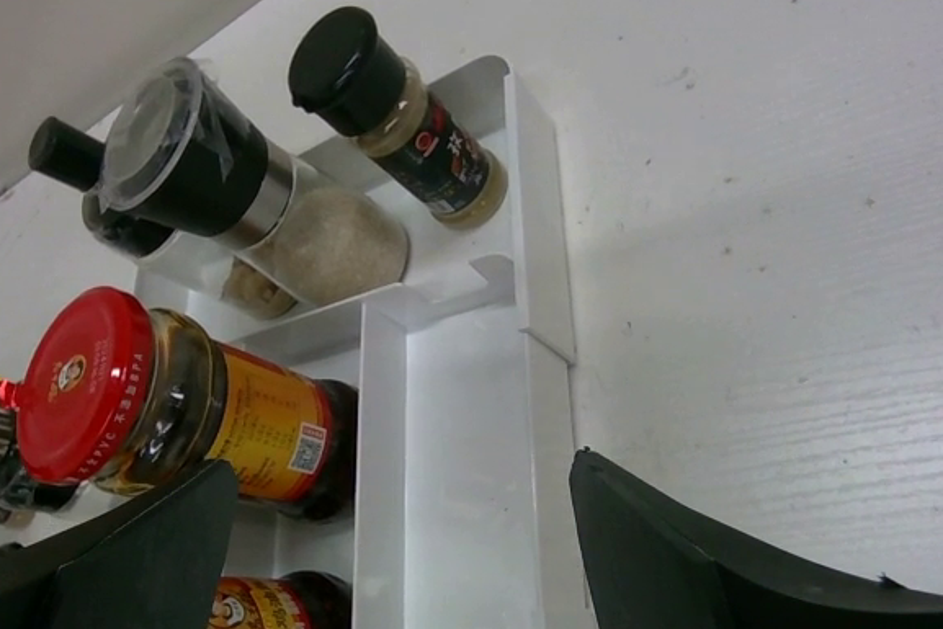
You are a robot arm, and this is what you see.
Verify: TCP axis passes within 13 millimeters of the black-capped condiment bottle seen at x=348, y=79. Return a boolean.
false
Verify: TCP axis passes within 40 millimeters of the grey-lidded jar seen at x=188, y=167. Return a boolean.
false
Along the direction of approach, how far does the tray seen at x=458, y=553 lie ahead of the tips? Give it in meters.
0.035 meters
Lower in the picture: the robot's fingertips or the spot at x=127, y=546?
the spot at x=127, y=546
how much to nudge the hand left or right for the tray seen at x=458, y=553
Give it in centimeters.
2.0 centimeters to the right
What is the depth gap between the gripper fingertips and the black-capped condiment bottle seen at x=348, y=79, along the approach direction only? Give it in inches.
5.8 inches
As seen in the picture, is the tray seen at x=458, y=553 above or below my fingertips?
below
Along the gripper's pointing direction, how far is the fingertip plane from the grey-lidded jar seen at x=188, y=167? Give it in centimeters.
13.0 centimeters
